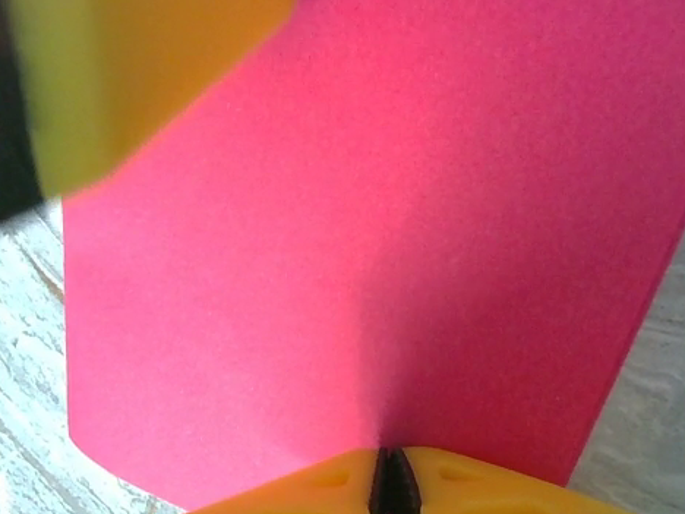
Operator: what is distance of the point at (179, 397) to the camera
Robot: 0.109 m
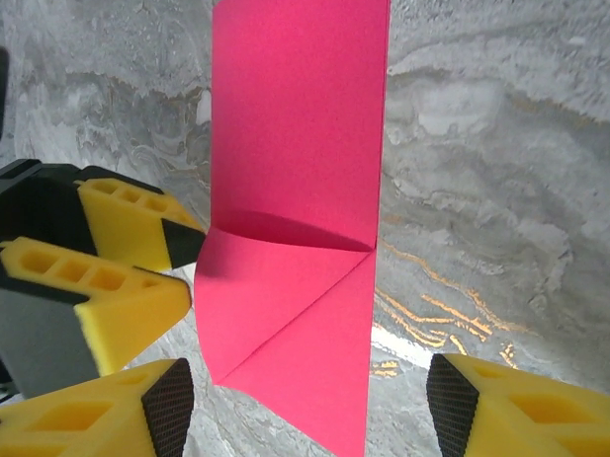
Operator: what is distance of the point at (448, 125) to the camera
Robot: 0.113 m
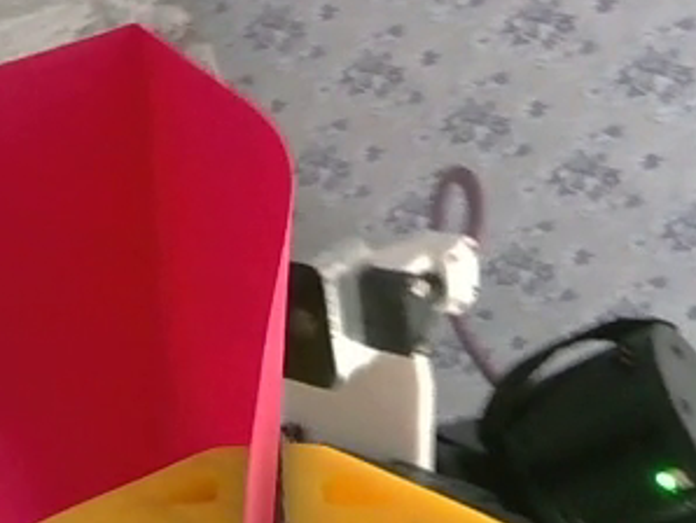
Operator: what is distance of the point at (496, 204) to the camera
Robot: 0.701 m
